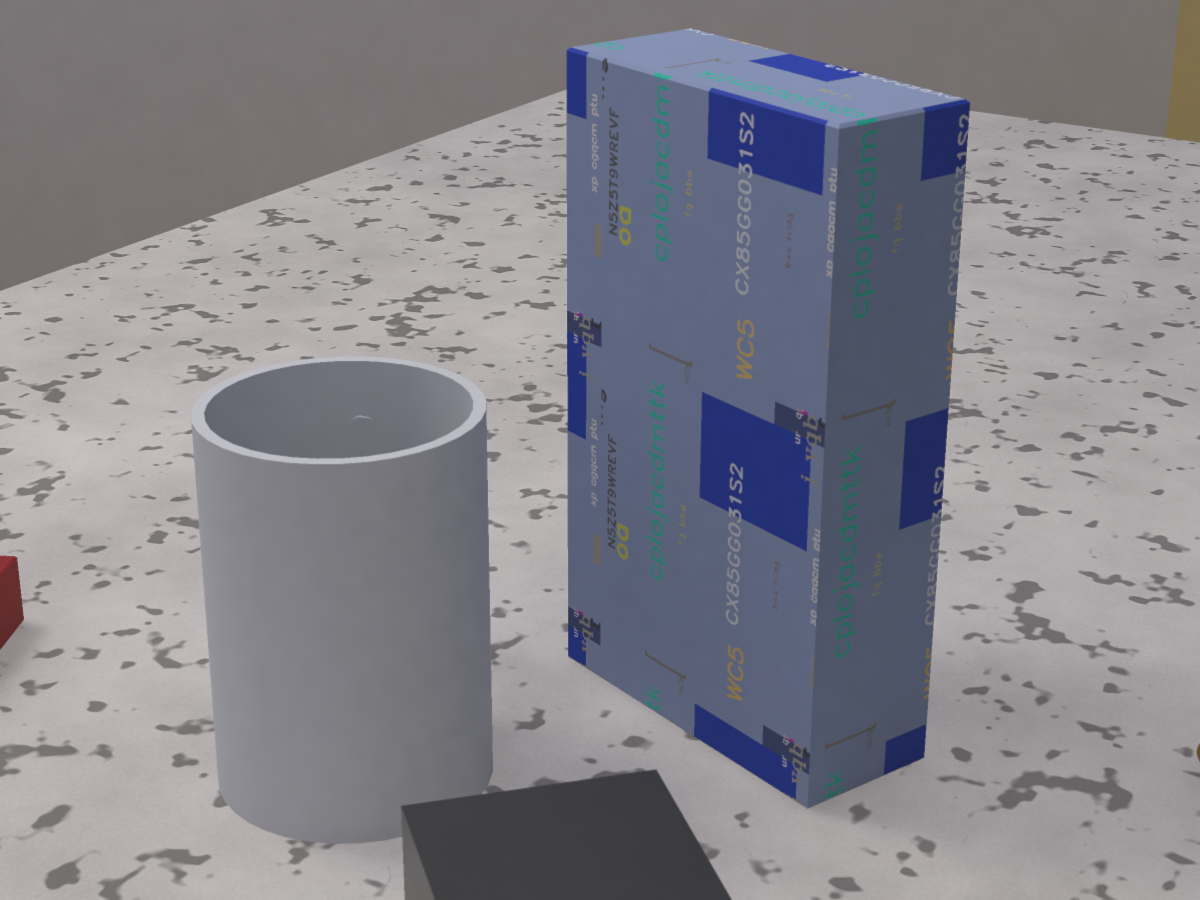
The photo places the mug at (345, 592) at a depth of 475 mm.
The spot at (886, 312) lies at roughly 476 mm from the camera.
The spot at (988, 139) appears at a camera distance of 1104 mm.
The depth at the box at (760, 396) is 491 mm.
distance from the box at (760, 396) to the mug at (345, 592) is roughly 104 mm
